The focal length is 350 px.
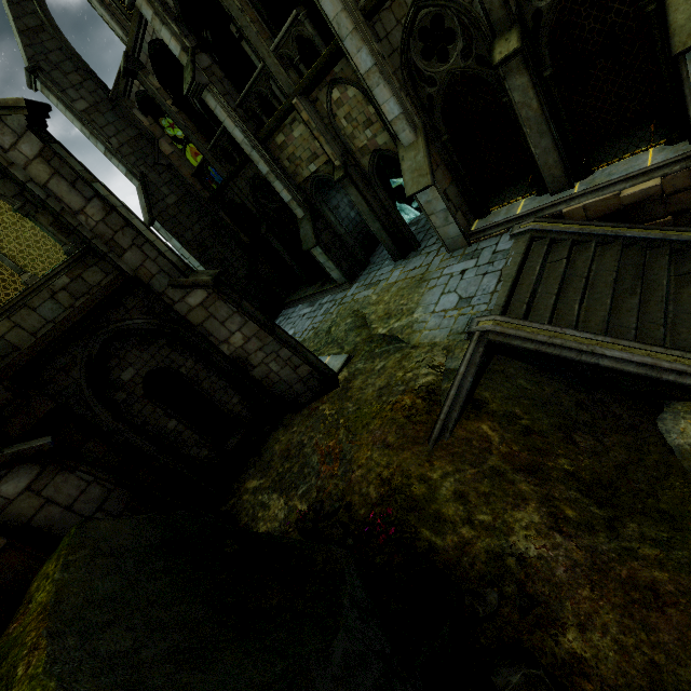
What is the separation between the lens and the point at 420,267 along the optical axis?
12352 millimetres

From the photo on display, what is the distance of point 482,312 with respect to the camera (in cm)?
838

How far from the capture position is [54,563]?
13.2 ft

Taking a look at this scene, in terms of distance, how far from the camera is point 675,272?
7.65 m

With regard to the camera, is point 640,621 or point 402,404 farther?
point 402,404

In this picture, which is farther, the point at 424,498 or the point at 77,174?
the point at 77,174

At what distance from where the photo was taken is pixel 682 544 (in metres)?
4.73

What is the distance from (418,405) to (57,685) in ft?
20.0

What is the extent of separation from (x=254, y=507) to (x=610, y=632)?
6453 mm

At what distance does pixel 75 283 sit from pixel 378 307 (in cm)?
849

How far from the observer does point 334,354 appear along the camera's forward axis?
37.4 feet

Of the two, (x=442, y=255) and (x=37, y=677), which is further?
(x=442, y=255)

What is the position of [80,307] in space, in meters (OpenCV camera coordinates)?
(-5.43, -0.78, 7.07)

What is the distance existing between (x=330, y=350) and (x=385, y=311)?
230 cm

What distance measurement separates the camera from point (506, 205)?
10805mm

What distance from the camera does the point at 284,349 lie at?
8.88m

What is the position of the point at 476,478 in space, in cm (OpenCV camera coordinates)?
(219, 223, 577)

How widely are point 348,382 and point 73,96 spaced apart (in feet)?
55.8

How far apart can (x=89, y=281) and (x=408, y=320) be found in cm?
795

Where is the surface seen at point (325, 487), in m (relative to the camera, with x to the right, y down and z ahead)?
(-0.40, 2.84, 6.91)

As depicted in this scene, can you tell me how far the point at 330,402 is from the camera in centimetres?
921

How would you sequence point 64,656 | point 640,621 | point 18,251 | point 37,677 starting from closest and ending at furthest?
point 37,677
point 64,656
point 640,621
point 18,251

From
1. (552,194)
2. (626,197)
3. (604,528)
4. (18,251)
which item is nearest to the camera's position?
(604,528)
